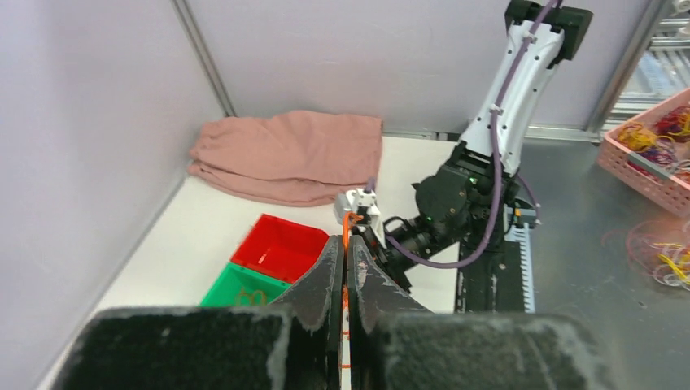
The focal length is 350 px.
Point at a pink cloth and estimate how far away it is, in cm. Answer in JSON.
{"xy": [290, 158], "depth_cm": 90.1}
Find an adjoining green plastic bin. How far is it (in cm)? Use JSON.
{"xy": [242, 288], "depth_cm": 67.9}
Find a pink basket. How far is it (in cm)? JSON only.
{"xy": [643, 175], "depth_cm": 70.0}
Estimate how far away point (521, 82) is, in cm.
44.0
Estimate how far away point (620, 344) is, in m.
0.56
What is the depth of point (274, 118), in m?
1.01
